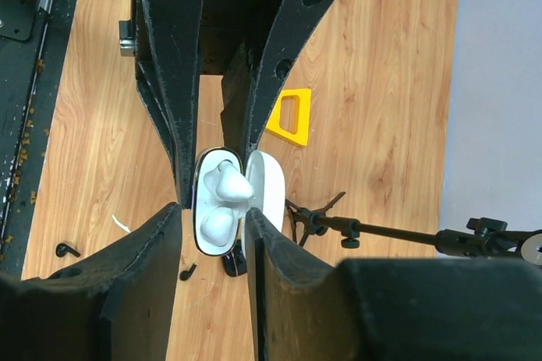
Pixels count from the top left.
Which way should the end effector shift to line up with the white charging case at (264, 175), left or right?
Should be right.
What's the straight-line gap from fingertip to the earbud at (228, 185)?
About 1.5 cm.
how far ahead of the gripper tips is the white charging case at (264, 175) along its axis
Something like 1.0 cm.
